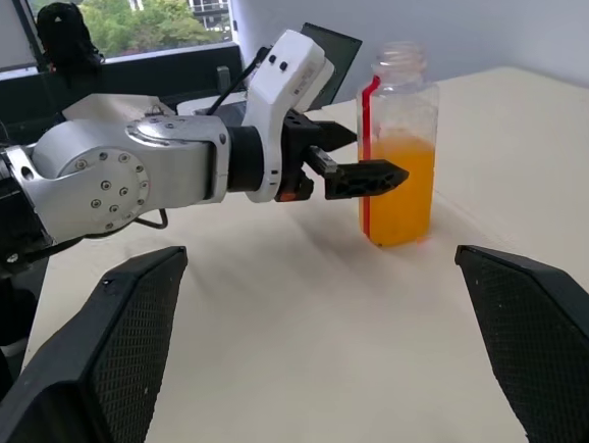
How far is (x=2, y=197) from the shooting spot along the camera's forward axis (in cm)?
21.2

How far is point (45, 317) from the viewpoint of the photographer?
0.315 metres

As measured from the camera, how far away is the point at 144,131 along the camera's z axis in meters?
0.245

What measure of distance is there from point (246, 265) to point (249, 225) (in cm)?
6.3

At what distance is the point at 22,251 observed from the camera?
229 mm

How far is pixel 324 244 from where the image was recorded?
0.372 m

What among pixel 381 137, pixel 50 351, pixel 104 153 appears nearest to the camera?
pixel 50 351

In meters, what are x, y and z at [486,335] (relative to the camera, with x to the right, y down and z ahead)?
(0.044, 0.026, 0.093)

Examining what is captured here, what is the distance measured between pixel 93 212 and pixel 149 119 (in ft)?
0.227

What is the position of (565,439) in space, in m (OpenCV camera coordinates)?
(0.045, 0.036, 0.068)

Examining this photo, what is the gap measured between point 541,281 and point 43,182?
0.768 ft

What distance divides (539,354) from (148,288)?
0.075m

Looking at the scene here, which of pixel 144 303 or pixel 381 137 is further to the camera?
pixel 381 137

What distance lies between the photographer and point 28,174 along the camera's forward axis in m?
0.219

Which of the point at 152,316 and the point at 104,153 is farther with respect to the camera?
the point at 104,153

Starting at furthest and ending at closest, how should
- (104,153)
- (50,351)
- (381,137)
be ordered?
(381,137) → (104,153) → (50,351)

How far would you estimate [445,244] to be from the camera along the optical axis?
362 millimetres

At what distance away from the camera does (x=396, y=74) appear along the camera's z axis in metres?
0.294

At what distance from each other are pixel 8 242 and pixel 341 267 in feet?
0.786

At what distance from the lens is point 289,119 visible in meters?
0.295

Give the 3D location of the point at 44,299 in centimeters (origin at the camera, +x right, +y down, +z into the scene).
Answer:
(-21.7, 6.8, 33.6)

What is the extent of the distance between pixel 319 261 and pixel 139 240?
0.603 feet
